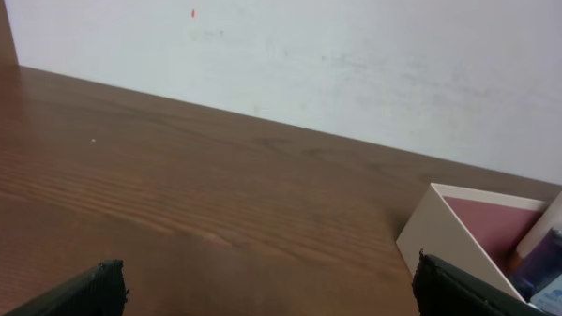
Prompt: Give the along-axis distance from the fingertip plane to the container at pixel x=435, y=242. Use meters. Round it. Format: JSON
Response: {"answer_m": 0.16}

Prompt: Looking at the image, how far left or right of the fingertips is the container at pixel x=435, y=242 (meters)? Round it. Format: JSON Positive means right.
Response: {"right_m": 0.17}

